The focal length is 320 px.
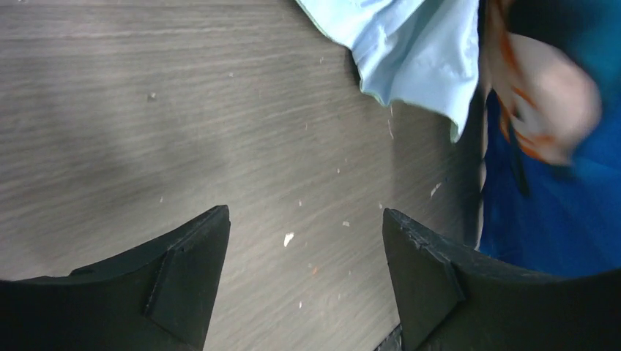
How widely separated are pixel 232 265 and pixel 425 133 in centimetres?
25.0

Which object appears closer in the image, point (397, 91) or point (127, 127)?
point (127, 127)

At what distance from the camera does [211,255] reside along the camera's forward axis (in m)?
0.123

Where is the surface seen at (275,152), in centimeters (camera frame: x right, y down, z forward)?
(-2.3, -1.7, 20.9)

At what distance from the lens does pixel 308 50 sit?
0.212 metres

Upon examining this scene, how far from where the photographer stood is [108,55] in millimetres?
136

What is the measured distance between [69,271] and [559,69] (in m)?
0.338

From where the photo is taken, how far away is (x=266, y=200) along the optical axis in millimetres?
211

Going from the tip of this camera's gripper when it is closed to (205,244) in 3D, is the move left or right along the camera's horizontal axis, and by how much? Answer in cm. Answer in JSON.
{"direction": "left", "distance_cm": 3.6}

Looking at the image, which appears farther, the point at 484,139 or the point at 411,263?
the point at 484,139

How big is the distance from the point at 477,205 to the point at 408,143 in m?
0.263

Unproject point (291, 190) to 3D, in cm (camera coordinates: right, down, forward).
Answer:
(-1.4, 0.9, 22.5)

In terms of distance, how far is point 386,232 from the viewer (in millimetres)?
144

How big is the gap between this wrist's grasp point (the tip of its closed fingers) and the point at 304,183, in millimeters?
84

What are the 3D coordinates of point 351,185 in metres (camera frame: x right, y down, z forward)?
(0.036, 0.007, 0.272)

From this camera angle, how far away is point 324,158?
0.794 ft

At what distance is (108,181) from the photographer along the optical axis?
145mm

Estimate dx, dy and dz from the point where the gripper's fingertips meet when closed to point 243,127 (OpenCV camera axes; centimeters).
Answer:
(-3.7, -4.8, 4.0)

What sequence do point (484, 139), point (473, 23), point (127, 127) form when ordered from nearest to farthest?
point (127, 127) → point (473, 23) → point (484, 139)

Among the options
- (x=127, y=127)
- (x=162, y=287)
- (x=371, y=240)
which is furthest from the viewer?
(x=371, y=240)

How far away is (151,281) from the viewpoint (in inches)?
3.04

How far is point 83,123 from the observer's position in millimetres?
135

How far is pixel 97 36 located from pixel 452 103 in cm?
18.7

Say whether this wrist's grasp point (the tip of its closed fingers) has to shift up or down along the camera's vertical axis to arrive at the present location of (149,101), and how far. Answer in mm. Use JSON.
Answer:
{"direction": "up", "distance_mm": 55}

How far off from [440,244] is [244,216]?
0.133 m

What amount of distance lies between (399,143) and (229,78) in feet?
0.626
